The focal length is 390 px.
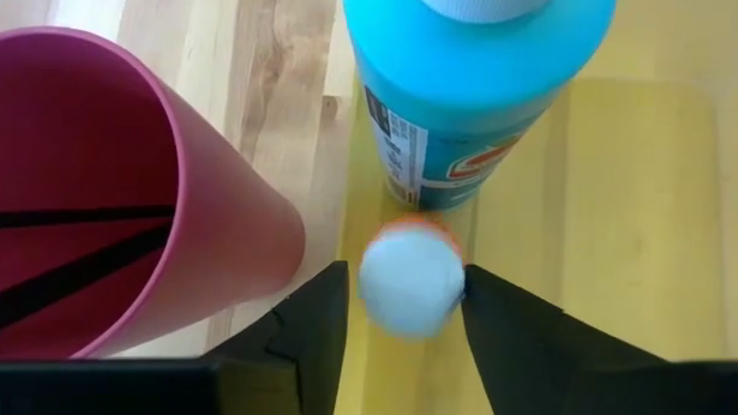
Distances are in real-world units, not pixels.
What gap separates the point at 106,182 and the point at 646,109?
0.805ft

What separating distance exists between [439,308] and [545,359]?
0.119 feet

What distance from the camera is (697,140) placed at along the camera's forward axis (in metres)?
0.193

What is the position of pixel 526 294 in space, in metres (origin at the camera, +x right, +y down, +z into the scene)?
(0.034, 0.019, 0.084)

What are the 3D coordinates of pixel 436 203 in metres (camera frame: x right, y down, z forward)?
(0.028, -0.002, 0.165)

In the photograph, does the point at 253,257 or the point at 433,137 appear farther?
the point at 253,257

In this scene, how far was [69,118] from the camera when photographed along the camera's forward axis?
110 mm

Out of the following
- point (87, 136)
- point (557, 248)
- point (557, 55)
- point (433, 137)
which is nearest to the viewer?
point (557, 55)

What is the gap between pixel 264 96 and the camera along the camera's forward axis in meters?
0.218

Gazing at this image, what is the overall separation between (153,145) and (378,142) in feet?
0.261

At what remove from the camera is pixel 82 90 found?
104mm

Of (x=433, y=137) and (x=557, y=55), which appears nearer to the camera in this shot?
(x=557, y=55)

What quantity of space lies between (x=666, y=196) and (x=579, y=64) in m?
0.167

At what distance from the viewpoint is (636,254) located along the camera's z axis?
187 mm

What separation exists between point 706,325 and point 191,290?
0.221 meters

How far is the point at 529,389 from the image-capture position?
0.227 ft

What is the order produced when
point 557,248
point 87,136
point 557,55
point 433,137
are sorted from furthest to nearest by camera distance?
point 557,248
point 87,136
point 433,137
point 557,55

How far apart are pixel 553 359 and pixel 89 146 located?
0.139m

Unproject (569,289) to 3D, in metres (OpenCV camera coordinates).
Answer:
(0.097, 0.040, 0.187)

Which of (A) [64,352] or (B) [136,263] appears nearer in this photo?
(A) [64,352]

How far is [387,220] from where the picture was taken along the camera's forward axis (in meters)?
0.201

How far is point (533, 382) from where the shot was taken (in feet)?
0.222

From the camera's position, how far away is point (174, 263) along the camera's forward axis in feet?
0.256
